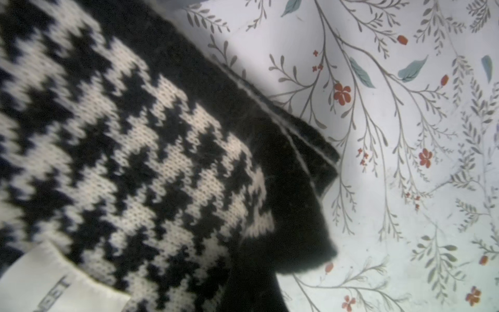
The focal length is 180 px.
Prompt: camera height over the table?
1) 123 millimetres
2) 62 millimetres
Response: 1) 123 millimetres

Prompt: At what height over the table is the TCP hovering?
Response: 29 millimetres.

